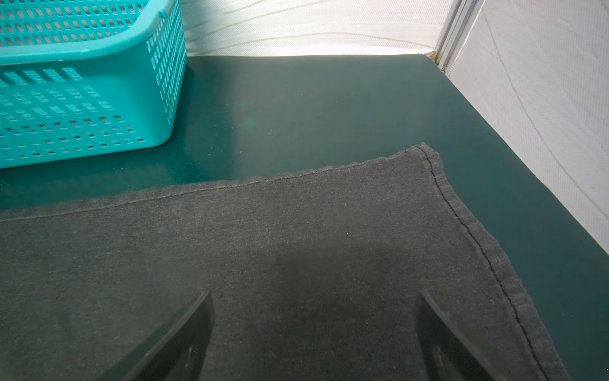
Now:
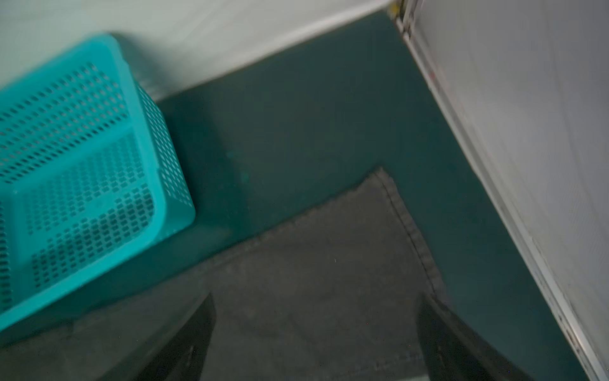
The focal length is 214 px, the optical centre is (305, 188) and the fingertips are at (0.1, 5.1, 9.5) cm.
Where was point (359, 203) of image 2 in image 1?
[392, 172]
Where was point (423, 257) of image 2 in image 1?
[490, 256]
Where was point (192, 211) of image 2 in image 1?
[168, 132]
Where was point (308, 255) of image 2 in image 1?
[308, 214]
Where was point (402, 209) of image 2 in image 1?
[450, 193]
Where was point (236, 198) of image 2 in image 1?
[228, 139]
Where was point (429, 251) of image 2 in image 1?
[501, 250]
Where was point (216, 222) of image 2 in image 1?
[189, 156]
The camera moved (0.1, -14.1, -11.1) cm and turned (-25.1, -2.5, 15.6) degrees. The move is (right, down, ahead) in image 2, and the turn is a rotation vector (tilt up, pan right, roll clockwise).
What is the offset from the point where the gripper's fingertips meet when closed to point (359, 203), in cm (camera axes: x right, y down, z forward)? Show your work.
Match in image 1: (392, 172)
Lens distortion: small
Corrected for the turn = (392, 172) rotated by (25.1, 2.5, -15.6) degrees = (396, 36)
Shift in y = 36 − 203 = -167 px
Pixels from centre = 36 − 188 = -152 px
Depth = (focal length × move down − pixels from centre × move ahead) / shift = (214 × (-14.1) − (-152) × (-11.1)) / (-167) = (-3017.4 − 1687.2) / (-167) = -4704.6 / (-167) = 28.2 cm
Right of the camera = (x − centre x) × depth / focal length = (359 − 305) × 28.2 / 214 = 7.1 cm
Down from the camera = (y − centre y) × depth / focal length = (203 − 188) × 28.2 / 214 = 2.0 cm
From the fingertips = (right, down, depth) − fingertips = (7.1, 2.0, 28.2) − (0.1, 5.1, 9.5) = (7.0, -3.1, 18.7) cm
Would the fingertips close on that exact spot? no
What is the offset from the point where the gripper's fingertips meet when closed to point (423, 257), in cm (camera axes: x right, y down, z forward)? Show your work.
Match in image 1: (490, 256)
Lens distortion: small
Corrected for the turn = (490, 256) rotated by (25.1, 2.5, -15.6) degrees = (508, 106)
Shift in y = 106 − 257 = -151 px
Pixels from centre = 106 − 188 = -82 px
Depth = (focal length × move down − pixels from centre × move ahead) / shift = (214 × (-14.1) − (-82) × (-11.1)) / (-151) = (-3017.4 − 910.2) / (-151) = -3927.6 / (-151) = 26.0 cm
Right of the camera ≈ 14.4 cm
Down from the camera ≈ 7.8 cm
From the fingertips = (right, down, depth) − fingertips = (14.4, 7.8, 26.0) − (0.1, 5.1, 9.5) = (14.3, 2.7, 16.5) cm
Would the fingertips close on that exact spot? no
